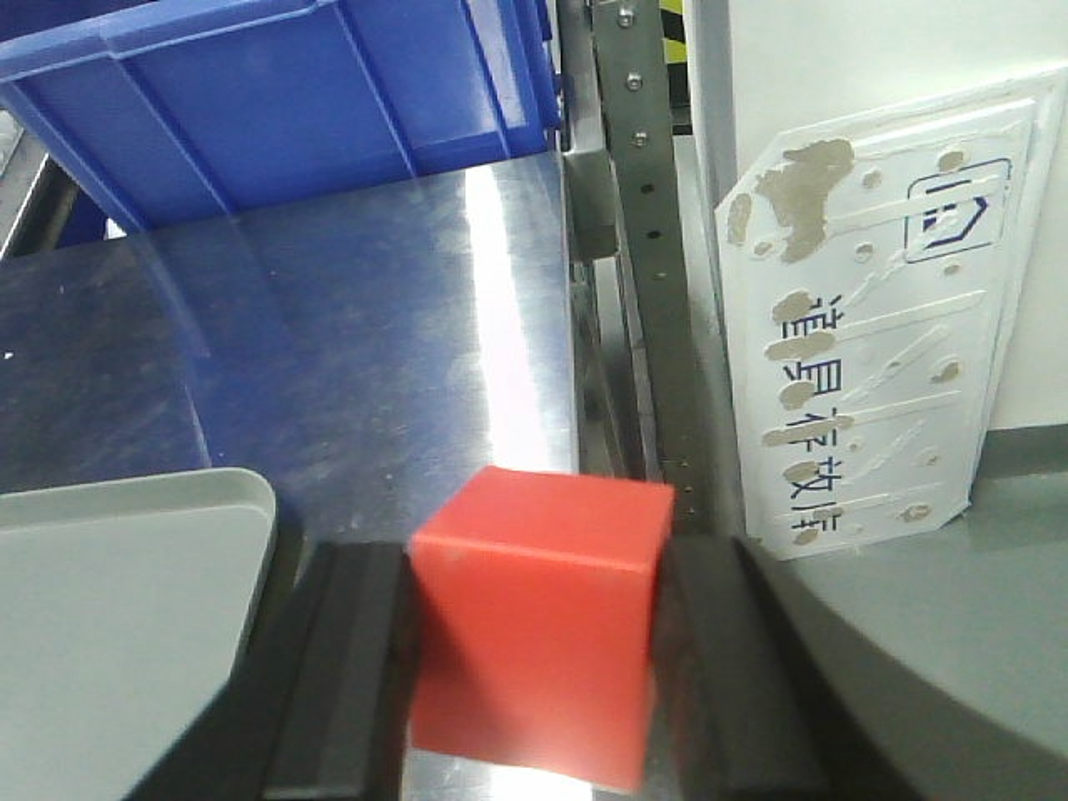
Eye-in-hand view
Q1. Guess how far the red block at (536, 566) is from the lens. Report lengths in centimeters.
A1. Roughly 11 centimeters.

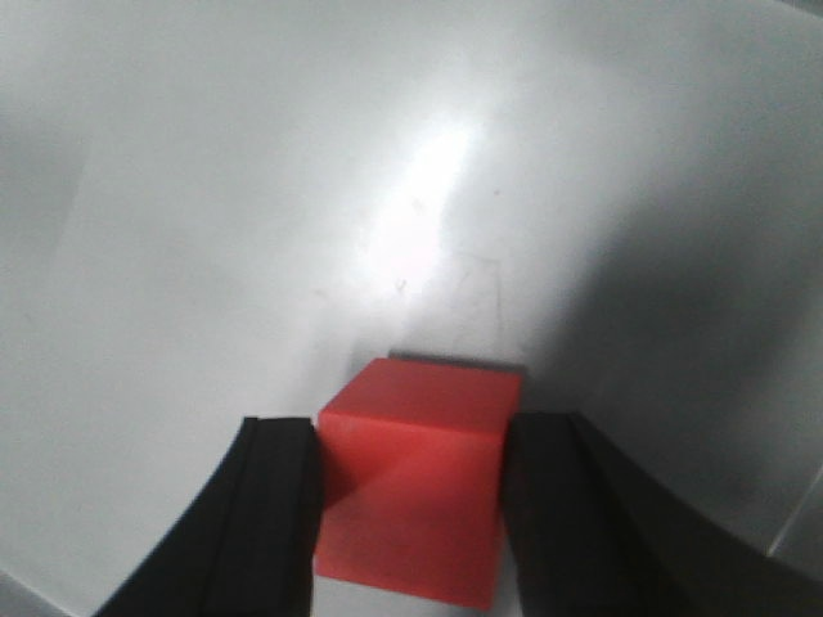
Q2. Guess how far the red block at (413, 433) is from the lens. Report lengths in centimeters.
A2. Roughly 11 centimeters.

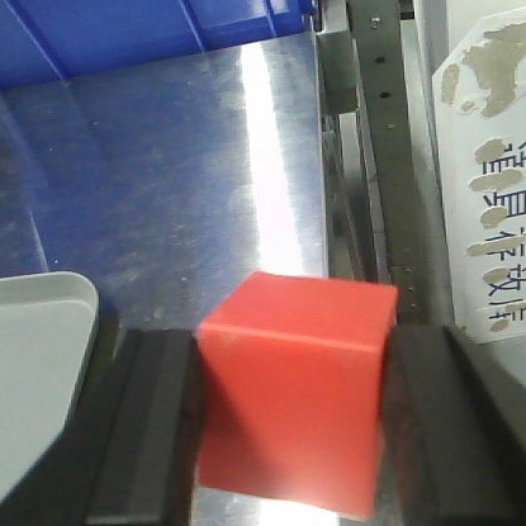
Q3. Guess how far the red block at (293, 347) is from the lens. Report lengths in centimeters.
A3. Roughly 11 centimeters.

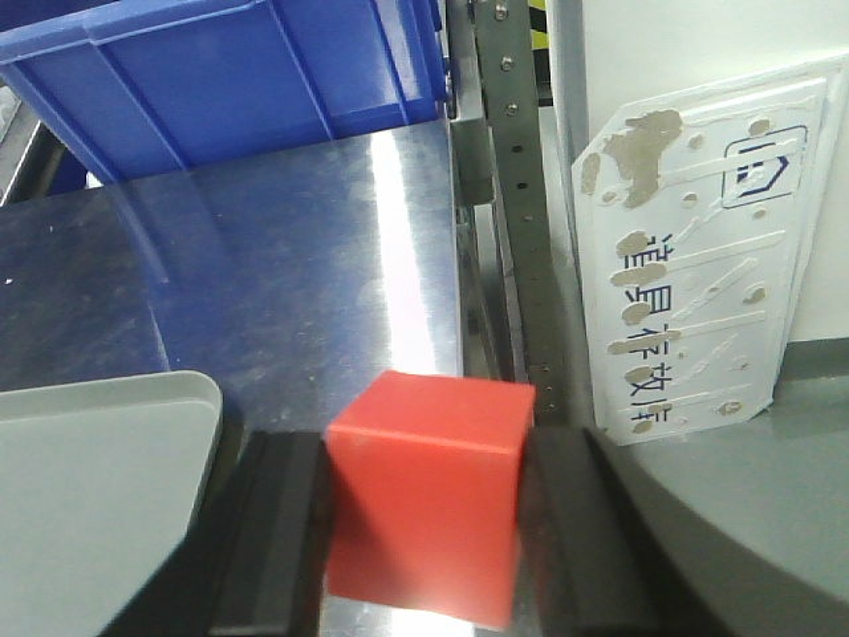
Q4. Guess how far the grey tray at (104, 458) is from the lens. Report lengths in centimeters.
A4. Roughly 36 centimeters.

